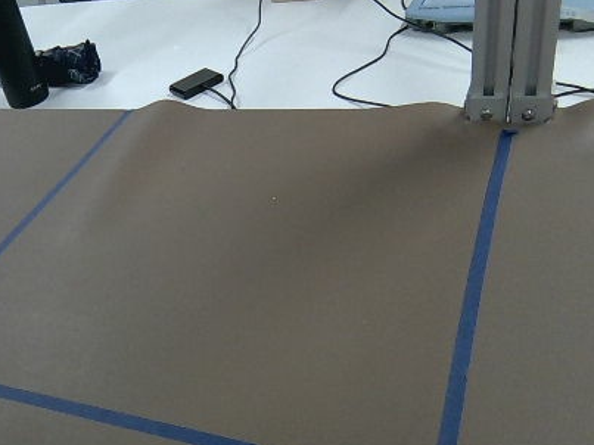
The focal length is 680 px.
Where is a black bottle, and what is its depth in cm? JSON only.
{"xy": [3, 28], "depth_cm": 104.9}
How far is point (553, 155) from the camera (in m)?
0.54
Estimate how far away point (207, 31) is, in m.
1.22
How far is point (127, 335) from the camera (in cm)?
49.1
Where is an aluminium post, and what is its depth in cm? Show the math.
Pixel: (515, 25)
Opposite edges: (474, 29), (557, 34)
Apparent size = sqrt((557 - 474)^2 + (34 - 29)^2) = 83 px
True size: about 6.2 cm
Distance from the camera = focal length * true size / apparent size = 680 * 6.2 / 83 = 50.8 cm
